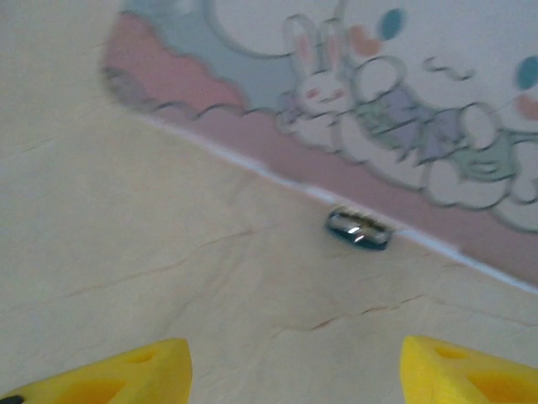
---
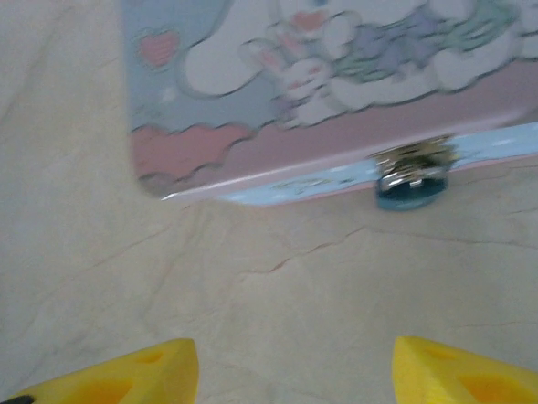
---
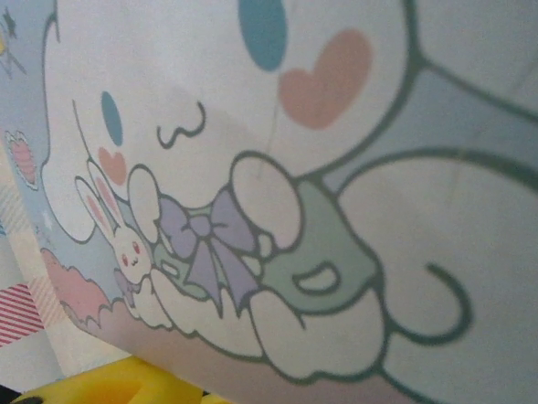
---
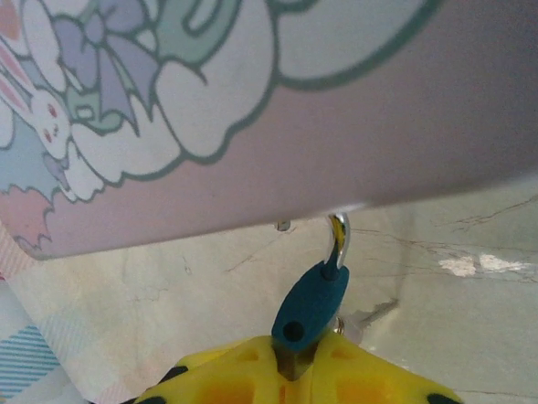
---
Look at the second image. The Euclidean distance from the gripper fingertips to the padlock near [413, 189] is 7.5 centimeters.
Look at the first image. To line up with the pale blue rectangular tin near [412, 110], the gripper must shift right.
